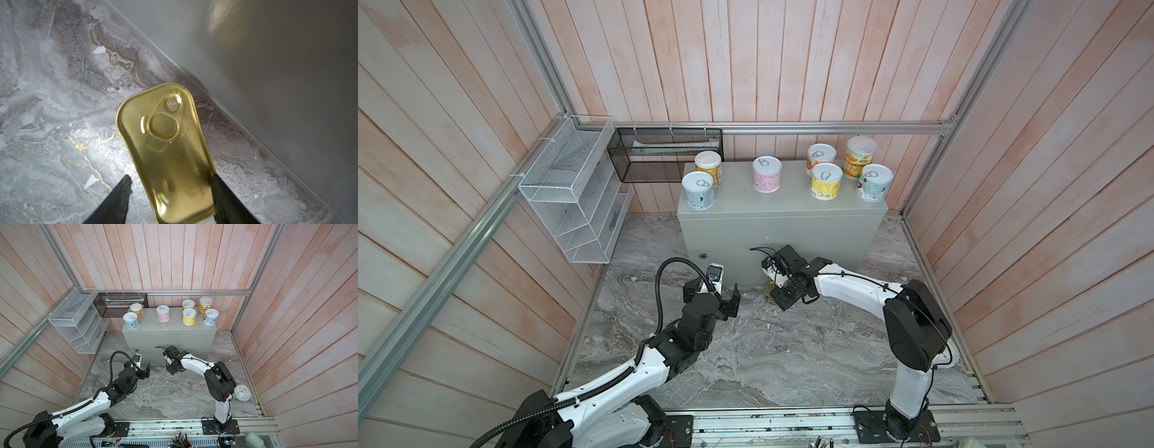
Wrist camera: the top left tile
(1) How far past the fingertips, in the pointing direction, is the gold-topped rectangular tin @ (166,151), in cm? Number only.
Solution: 0.6
